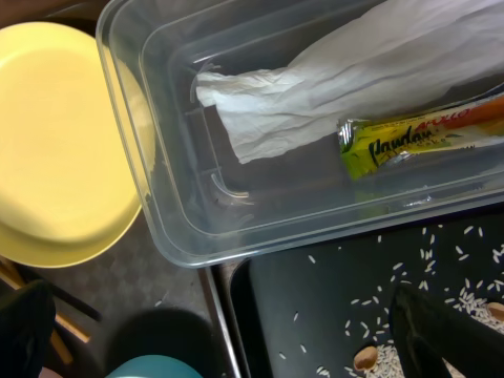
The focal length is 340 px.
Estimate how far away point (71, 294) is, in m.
0.288
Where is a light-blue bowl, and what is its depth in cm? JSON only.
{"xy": [151, 362], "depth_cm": 26.8}
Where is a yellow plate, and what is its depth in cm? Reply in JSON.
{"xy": [37, 182], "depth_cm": 28.1}
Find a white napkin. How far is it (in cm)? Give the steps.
Position in the image: (422, 45)
Edge pixels: (355, 20), (391, 114)
Apparent span = sqrt((391 - 355)^2 + (114 - 20)^2) = 101 px
Physical span ≈ 6.4 cm
Depth = focal length * physical span / apparent span = 340 * 6.4 / 101 = 21.5 cm
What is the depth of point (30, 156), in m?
0.279
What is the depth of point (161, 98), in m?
0.239
